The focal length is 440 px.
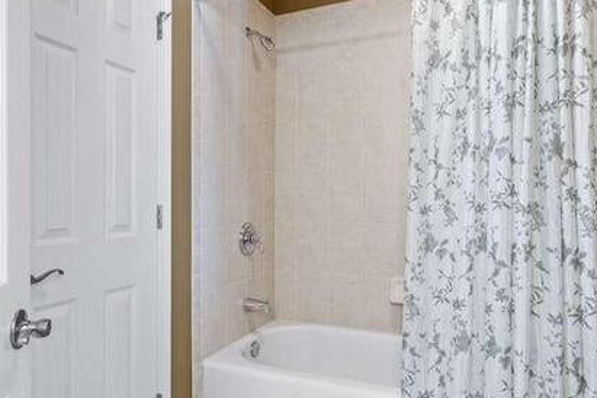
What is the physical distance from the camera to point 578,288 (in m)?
1.38

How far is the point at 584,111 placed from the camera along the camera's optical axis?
54.2 inches

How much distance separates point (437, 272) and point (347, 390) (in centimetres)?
63

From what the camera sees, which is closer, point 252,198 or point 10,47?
point 10,47

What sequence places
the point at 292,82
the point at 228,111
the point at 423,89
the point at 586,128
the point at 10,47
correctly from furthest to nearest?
1. the point at 292,82
2. the point at 228,111
3. the point at 423,89
4. the point at 586,128
5. the point at 10,47

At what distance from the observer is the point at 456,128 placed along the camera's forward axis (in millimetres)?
1572

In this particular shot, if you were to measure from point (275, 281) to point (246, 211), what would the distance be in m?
0.57

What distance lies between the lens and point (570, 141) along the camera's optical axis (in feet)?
4.59

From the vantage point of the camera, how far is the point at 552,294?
1400 mm

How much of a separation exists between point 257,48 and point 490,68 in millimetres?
1473

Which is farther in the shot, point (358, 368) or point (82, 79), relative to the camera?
point (358, 368)

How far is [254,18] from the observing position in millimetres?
2558

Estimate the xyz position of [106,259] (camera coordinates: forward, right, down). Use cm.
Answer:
(159, -70, 22)

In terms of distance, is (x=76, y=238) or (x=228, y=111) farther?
(x=228, y=111)

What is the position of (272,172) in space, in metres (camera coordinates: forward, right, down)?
(2.76, -0.17, -0.17)

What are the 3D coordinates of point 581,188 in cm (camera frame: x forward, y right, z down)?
(137, 89, -3)

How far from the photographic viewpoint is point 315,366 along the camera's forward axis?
2551mm

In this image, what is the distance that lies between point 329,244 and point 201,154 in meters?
1.00

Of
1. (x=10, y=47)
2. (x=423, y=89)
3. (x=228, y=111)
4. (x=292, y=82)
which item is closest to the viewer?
(x=10, y=47)

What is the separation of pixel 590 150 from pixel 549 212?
0.23m

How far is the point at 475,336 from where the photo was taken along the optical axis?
1524mm

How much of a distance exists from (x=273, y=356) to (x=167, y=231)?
42.9 inches

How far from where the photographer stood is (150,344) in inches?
70.4
